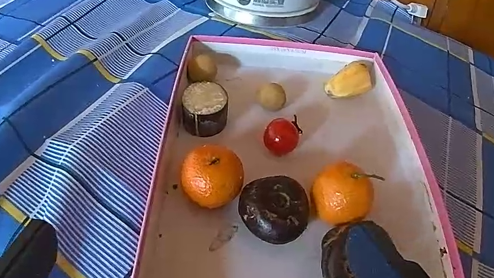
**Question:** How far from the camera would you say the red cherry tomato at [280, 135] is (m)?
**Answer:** About 0.244 meters.

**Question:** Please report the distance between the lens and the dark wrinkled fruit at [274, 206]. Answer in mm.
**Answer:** About 194 millimeters.

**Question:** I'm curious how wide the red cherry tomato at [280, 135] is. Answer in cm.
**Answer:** About 2.9 centimeters.

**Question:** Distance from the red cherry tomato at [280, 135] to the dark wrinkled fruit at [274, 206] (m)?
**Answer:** About 0.065 meters.

